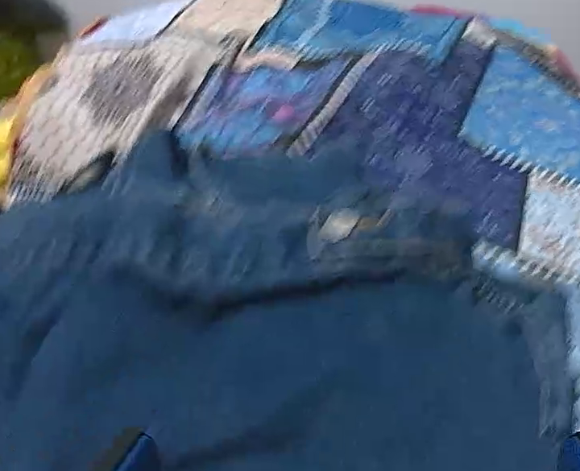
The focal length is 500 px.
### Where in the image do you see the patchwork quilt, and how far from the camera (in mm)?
(450, 133), 478 millimeters

